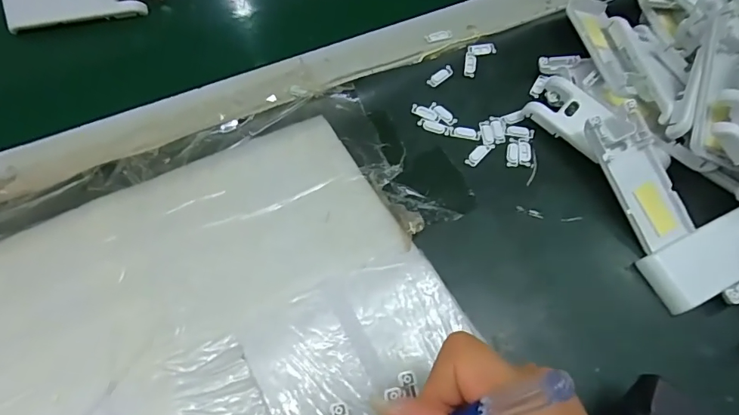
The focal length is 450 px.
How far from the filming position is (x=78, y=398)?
236 millimetres

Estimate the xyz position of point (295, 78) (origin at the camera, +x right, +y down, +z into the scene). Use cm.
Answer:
(-5.7, -9.9, 34.2)

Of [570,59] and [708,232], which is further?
[570,59]

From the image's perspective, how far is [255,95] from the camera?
329 mm

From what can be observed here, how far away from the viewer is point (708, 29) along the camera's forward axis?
0.304 metres

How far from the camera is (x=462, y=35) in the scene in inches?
14.41

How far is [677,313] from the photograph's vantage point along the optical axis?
10.94 inches

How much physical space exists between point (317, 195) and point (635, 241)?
0.212 meters

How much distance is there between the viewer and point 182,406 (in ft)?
0.778

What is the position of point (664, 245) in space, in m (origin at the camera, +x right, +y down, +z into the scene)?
(0.193, 0.025, 0.292)

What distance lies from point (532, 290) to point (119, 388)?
0.247m

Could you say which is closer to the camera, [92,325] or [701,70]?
[92,325]

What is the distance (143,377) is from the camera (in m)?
0.240

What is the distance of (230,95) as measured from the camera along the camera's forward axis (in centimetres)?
32.8

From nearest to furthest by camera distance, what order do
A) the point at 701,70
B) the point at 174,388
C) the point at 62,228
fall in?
the point at 174,388
the point at 62,228
the point at 701,70

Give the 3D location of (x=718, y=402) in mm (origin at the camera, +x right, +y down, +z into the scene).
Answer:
(205, 115, 261)

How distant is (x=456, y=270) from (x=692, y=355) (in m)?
0.150

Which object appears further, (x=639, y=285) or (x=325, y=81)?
(x=325, y=81)

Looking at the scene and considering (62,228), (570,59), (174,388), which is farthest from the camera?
(570,59)

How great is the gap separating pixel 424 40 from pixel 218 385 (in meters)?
0.291

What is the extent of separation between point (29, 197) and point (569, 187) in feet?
1.181

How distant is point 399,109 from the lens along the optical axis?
1.108 ft

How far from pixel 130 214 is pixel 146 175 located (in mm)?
31
